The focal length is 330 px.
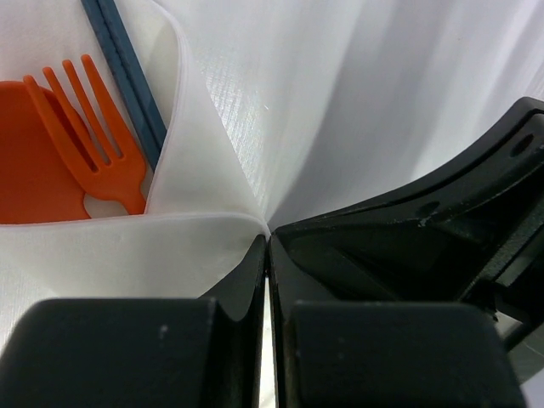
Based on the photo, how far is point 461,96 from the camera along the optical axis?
0.651 ft

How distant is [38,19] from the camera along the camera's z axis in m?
0.095

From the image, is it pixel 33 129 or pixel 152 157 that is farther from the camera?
pixel 152 157

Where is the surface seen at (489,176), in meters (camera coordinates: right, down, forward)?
(0.063, -0.009, 0.097)

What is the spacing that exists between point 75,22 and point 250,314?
9.9 centimetres

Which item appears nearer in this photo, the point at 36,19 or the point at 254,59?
the point at 36,19

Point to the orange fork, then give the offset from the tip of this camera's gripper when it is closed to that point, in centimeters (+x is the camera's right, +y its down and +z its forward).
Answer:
(113,177), offset (-5.3, -2.8, -3.2)

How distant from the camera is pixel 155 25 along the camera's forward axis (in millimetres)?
109

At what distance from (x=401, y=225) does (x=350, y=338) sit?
9.1cm

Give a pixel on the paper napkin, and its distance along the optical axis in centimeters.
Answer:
(340,102), 15.8 centimeters

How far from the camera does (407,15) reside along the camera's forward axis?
0.156 meters

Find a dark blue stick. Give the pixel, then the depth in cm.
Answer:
(131,74), 11.0 cm

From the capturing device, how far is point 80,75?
10.4cm

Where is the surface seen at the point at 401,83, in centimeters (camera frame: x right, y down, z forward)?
(6.7, -6.3, 17.2)

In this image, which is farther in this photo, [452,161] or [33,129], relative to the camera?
[452,161]

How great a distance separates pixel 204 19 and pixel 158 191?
0.064 metres

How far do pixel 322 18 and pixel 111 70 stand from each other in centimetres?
8.5

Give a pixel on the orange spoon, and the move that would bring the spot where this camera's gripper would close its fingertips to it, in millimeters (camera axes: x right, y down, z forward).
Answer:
(30,161), offset (-73, -32, -46)

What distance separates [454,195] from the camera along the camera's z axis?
0.105 metres

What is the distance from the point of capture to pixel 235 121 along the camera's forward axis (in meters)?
0.137

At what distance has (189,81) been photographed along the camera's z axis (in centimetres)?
12.0
